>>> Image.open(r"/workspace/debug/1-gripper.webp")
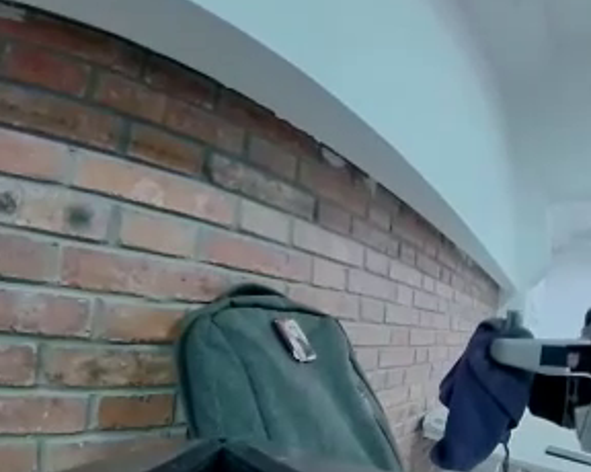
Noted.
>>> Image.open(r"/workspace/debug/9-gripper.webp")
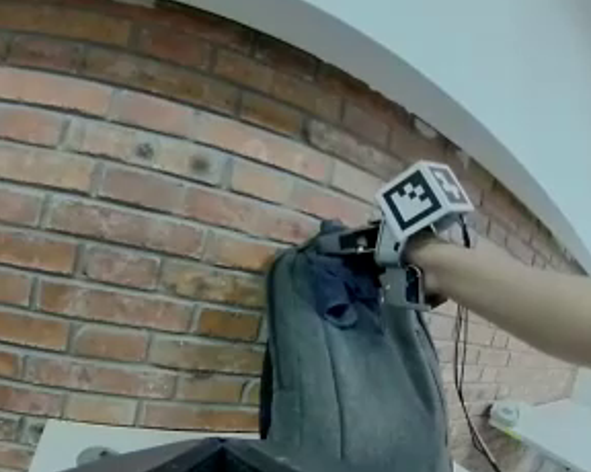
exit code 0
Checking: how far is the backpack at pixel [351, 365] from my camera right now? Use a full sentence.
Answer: The distance from the camera to the backpack at pixel [351, 365] is 34.3 centimetres.
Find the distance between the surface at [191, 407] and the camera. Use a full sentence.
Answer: Seen from the camera, the surface at [191, 407] lies at a depth of 44.1 centimetres.
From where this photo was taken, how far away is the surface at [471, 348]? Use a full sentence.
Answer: From the viewpoint of this photo, the surface at [471, 348] is 83.1 centimetres away.
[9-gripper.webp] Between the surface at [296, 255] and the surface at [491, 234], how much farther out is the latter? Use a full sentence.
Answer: With the surface at [296, 255] set to zero depth, the surface at [491, 234] sits at 39.8 centimetres.
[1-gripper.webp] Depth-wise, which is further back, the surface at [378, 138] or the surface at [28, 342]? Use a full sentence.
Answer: Looking at the surface at [378, 138] and the surface at [28, 342], the one further back is the surface at [378, 138].
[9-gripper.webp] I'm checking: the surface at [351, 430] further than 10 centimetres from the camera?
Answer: Yes
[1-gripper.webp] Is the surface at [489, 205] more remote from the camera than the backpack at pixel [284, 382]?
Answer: Yes
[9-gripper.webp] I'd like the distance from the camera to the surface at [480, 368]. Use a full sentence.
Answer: Relative to the camera, the surface at [480, 368] sits at a depth of 87.5 centimetres.
